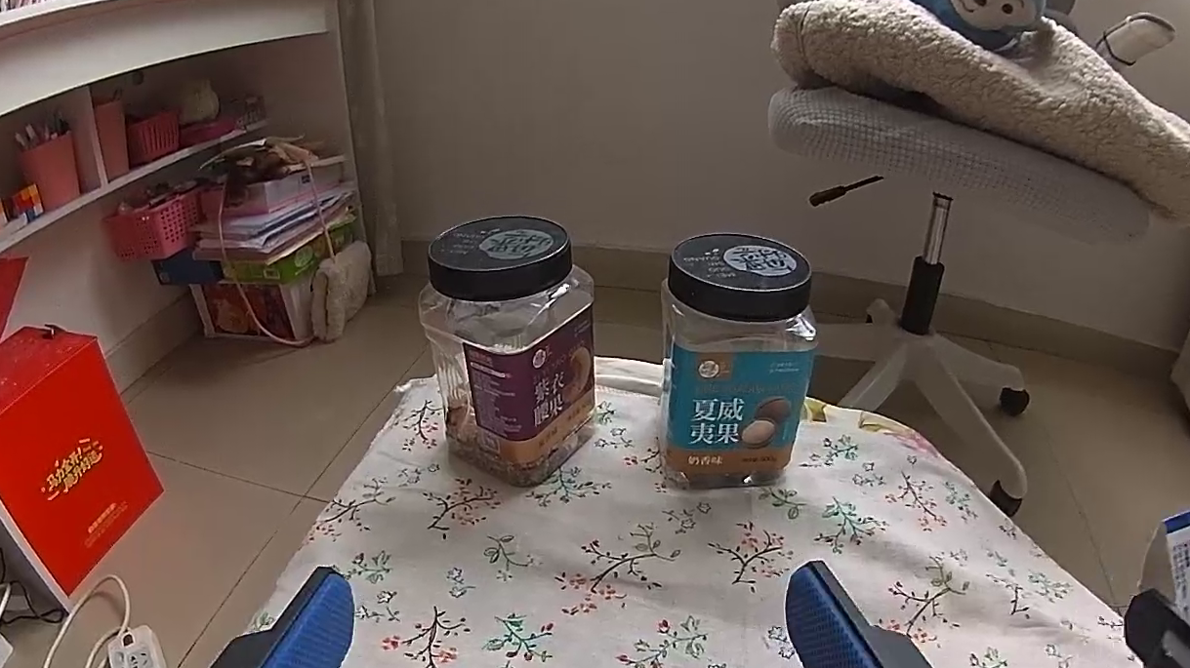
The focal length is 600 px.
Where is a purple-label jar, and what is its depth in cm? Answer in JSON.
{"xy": [515, 365], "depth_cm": 36.8}
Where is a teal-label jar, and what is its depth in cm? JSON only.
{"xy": [740, 374], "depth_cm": 36.3}
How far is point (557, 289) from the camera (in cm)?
37.7
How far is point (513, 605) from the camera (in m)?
0.35
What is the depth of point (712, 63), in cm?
100.4
